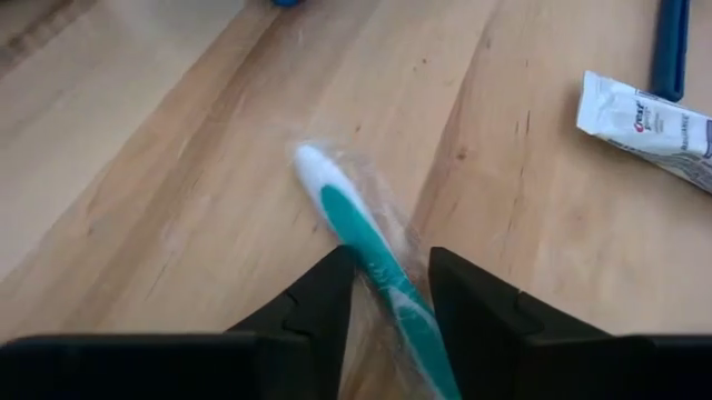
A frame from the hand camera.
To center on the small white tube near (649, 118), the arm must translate right.
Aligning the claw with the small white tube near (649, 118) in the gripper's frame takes 10.1 cm to the right and 3.9 cm up.
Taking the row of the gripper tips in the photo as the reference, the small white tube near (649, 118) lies above it.
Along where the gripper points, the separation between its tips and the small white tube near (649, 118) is 4.4 cm.
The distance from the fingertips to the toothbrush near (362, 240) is 1.3 cm.
